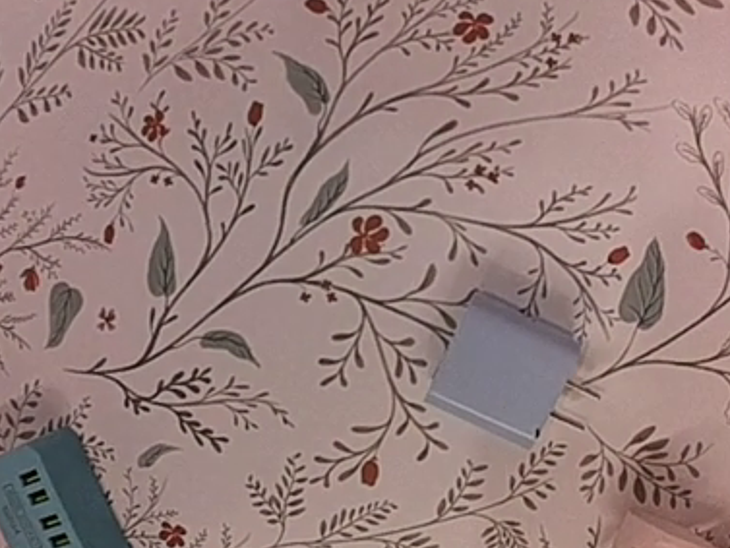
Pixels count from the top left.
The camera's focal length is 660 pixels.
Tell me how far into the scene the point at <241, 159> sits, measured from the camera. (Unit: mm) 264 mm or so.
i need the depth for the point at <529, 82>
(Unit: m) Close to 0.24 m.
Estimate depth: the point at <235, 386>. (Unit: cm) I'd estimate 27 cm.
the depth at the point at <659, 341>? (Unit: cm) It's about 23 cm away.
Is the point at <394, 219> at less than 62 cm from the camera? yes
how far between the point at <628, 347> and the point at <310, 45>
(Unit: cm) It's about 17 cm.
